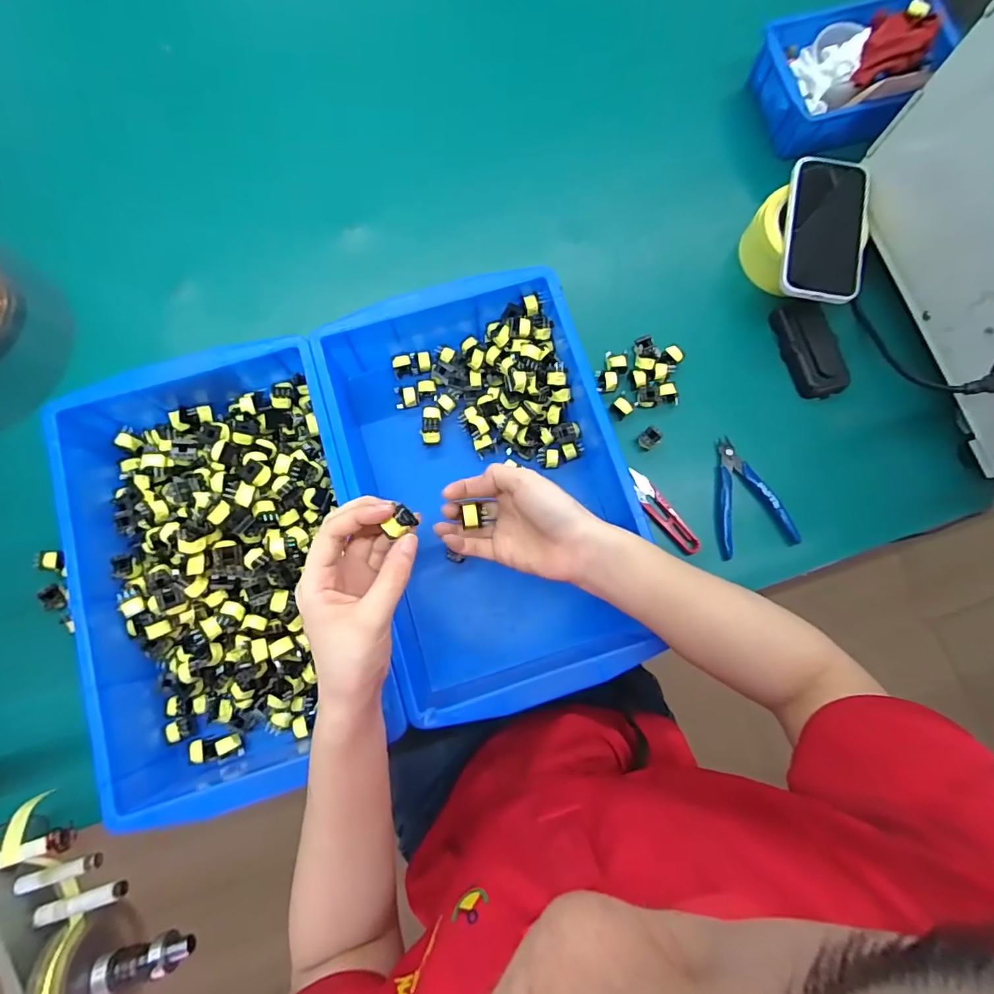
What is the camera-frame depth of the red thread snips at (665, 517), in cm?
51.8
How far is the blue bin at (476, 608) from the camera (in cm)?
47.8
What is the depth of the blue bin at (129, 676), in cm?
44.6
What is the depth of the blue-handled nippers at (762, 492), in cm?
52.4
